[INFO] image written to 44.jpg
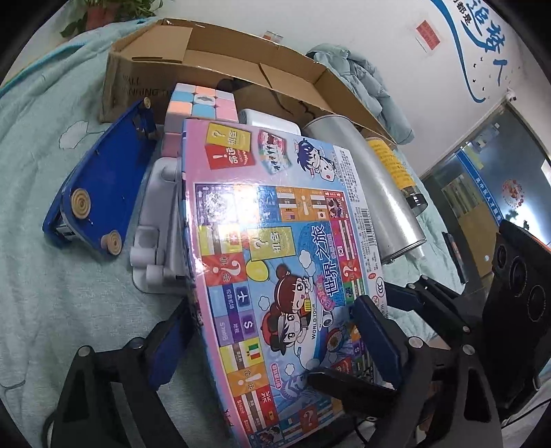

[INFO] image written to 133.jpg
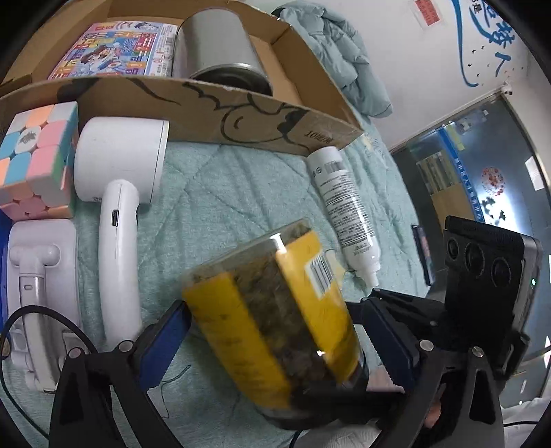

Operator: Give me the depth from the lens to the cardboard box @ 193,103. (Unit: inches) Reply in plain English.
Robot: From the look of it, the cardboard box @ 193,103 is 4.9 inches from the camera.
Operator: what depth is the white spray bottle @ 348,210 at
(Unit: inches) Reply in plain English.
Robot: The distance between the lens and the white spray bottle @ 348,210 is 9.4 inches.
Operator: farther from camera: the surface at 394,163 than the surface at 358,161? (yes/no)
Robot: yes
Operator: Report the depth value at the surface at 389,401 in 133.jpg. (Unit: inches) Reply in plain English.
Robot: The image puts the surface at 389,401 in 133.jpg at a depth of 2.6 inches.
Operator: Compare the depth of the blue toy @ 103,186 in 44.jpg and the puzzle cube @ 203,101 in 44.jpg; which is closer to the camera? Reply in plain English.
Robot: Between the blue toy @ 103,186 in 44.jpg and the puzzle cube @ 203,101 in 44.jpg, the one that comes first in depth is the blue toy.
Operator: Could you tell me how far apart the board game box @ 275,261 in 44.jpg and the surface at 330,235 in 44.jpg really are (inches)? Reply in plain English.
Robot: The distance from the board game box @ 275,261 in 44.jpg to the surface at 330,235 in 44.jpg is 1.7 inches.
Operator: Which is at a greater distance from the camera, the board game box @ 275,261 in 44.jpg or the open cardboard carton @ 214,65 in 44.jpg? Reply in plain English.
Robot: Between the board game box @ 275,261 in 44.jpg and the open cardboard carton @ 214,65 in 44.jpg, the object deeper in the scene is the open cardboard carton.
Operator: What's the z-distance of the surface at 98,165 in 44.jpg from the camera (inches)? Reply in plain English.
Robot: The distance between the lens and the surface at 98,165 in 44.jpg is 3.5 inches.
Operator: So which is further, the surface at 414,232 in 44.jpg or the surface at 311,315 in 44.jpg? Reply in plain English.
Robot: Comparing the surface at 311,315 in 44.jpg and the surface at 414,232 in 44.jpg, the more distant object is the surface at 414,232 in 44.jpg.
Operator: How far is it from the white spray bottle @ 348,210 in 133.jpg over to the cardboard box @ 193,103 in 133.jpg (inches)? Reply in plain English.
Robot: Straight-line distance, the white spray bottle @ 348,210 in 133.jpg to the cardboard box @ 193,103 in 133.jpg: 7.8 inches.
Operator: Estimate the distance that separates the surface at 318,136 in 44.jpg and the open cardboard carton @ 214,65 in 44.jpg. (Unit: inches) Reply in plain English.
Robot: Going straight from the surface at 318,136 in 44.jpg to the open cardboard carton @ 214,65 in 44.jpg covers 11.9 inches.
